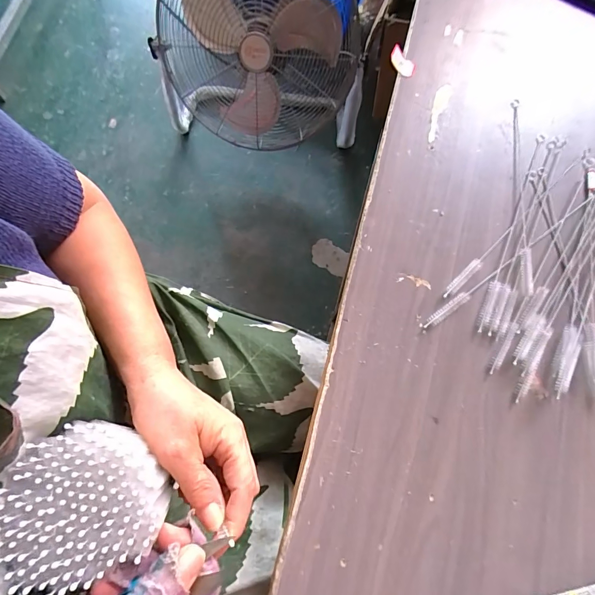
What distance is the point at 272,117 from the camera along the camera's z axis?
101.6 cm

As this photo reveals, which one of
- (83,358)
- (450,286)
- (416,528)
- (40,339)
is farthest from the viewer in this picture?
(450,286)

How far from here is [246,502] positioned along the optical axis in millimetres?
238

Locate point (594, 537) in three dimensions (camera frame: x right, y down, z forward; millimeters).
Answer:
(251, 203, 303)

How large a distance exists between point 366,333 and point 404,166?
185 millimetres

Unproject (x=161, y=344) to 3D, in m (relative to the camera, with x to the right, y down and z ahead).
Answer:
(-0.110, 0.038, 0.289)

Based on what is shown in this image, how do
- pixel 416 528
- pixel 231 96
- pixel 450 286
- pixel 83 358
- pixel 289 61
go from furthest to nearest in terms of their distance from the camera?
pixel 231 96
pixel 289 61
pixel 450 286
pixel 416 528
pixel 83 358

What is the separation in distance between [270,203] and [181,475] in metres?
0.93

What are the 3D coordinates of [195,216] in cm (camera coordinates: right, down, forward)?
(-30.3, -24.1, 106.5)

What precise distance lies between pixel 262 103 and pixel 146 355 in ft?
3.04

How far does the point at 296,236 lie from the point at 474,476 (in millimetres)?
848

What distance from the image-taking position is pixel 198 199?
107.4cm

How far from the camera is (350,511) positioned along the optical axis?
1.005ft

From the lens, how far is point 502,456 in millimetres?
319

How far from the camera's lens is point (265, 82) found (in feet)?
3.04

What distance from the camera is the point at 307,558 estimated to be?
11.70 inches

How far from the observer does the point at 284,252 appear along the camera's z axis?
1066mm

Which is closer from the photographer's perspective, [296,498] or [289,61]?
[296,498]

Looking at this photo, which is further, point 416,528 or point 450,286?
point 450,286

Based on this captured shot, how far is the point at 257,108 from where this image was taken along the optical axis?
1015 millimetres

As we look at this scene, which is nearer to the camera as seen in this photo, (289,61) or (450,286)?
(450,286)

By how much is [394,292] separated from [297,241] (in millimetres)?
744

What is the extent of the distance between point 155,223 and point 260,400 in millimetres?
808
